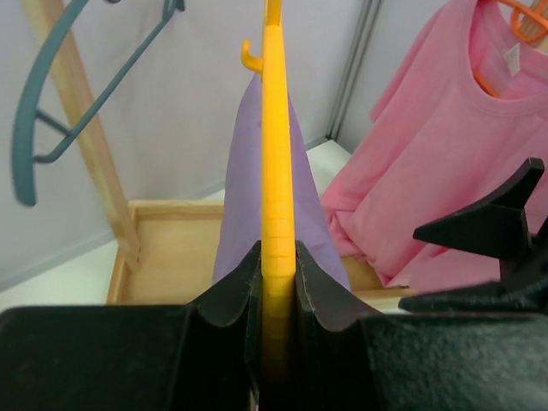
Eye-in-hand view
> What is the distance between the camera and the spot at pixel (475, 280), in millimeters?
431 mm
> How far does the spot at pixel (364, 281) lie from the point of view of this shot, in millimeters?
671 mm
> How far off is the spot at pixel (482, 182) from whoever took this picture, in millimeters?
438 mm
